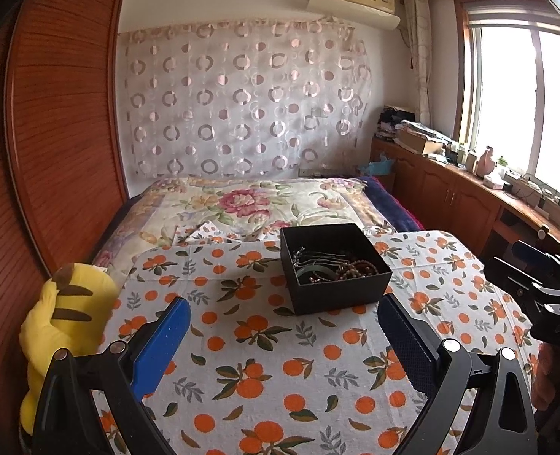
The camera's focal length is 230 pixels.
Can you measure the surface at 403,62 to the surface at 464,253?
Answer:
~2.39 m
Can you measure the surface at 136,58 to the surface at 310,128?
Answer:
~1.81 m
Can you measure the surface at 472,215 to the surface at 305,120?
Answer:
~1.59 m
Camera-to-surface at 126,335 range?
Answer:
Its depth is about 0.24 m.
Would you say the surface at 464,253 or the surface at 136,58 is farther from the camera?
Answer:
Looks like the surface at 136,58.
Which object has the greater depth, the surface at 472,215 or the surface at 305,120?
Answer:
The surface at 305,120 is deeper.
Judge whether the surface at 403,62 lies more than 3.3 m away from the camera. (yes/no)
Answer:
no
